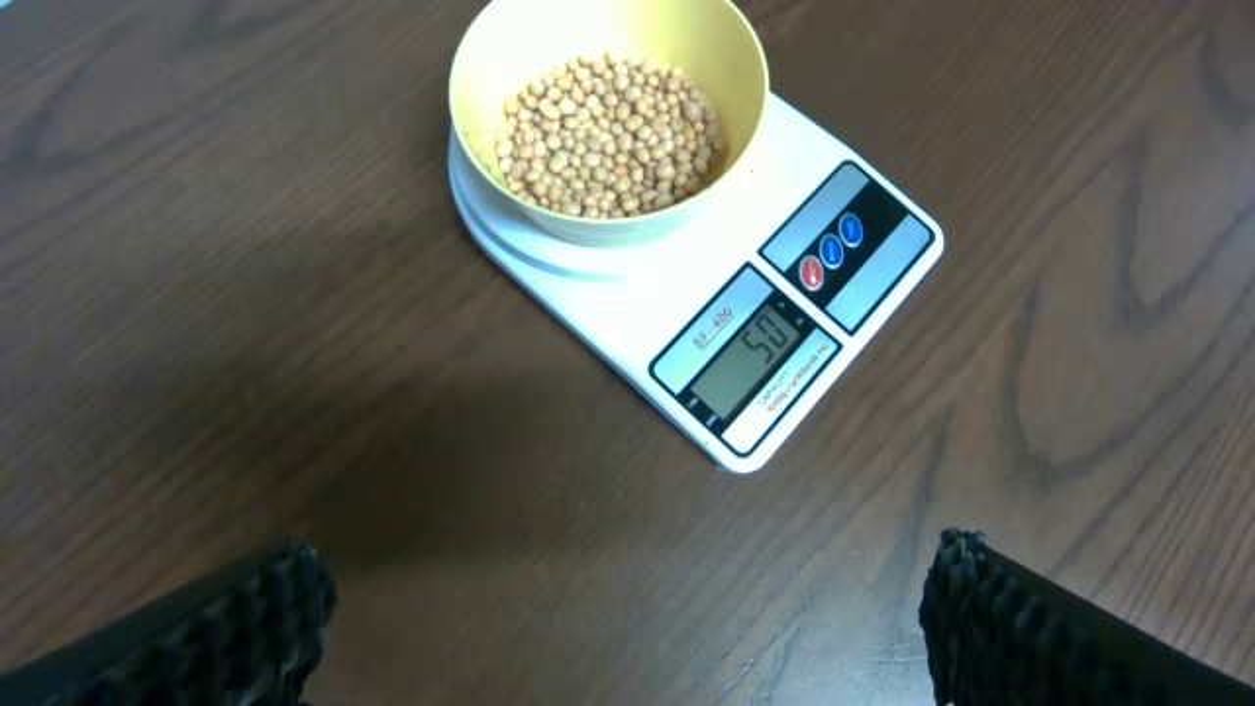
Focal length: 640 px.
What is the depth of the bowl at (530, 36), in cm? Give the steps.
Physical size ≈ 11.4 cm
Edge pixels: (453, 123), (759, 123)
Apparent size = 759 − 453 = 306 px
Distance = focal length × physical size ÷ apparent size = 640 × 11.4 ÷ 306 = 23.8 cm
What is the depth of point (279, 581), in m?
0.08
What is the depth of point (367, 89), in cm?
33.6
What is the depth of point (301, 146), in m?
0.32
